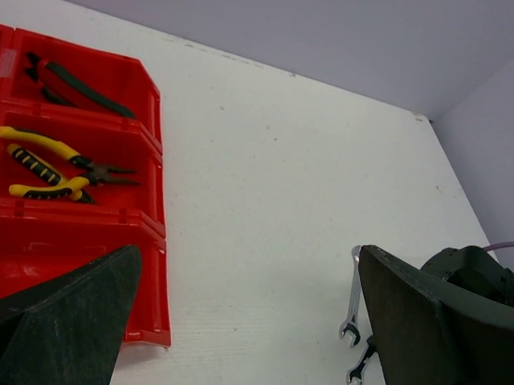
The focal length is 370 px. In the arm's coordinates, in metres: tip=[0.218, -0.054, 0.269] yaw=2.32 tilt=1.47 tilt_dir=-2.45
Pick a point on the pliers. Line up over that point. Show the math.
Pliers: pixel (50, 170)
Spot straight below the gripper: (126, 365)
Error right in the picture: about -0.118 m
Error up in the picture: about 0.173 m
Picture right, in the arm's axes = (cos(yaw), sin(yaw)) = (cos(2.32), sin(2.32)) = (-0.681, 0.732)
Picture up, in the arm's axes = (-sin(yaw), cos(yaw)) = (-0.732, -0.681)
Move = error right * picture right + error up * picture up = -0.118 * (-0.681, 0.732) + 0.173 * (-0.732, -0.681) = (-0.046, -0.204) m
Goal = tip + move = (0.218, -0.054) + (-0.046, -0.204) = (0.172, -0.258) m
Distance to move = sqrt((-0.046)^2 + (-0.204)^2) = 0.209 m
Lined up before moving (within 0.02 m)? 0.209 >= 0.02, so no
